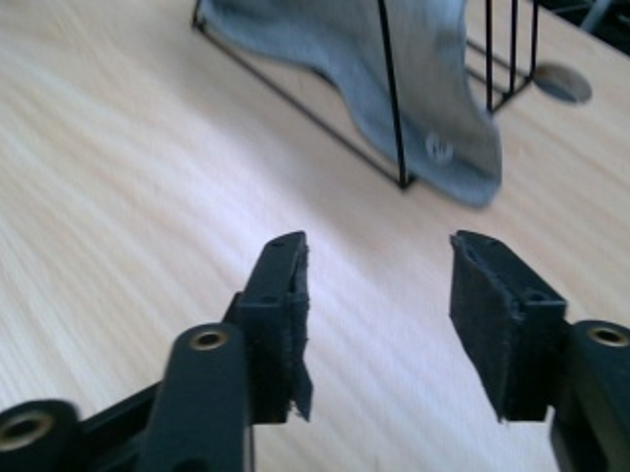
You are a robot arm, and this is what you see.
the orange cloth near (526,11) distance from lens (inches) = not visible
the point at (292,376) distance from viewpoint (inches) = 3
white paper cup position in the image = not in the image
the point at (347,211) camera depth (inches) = 9
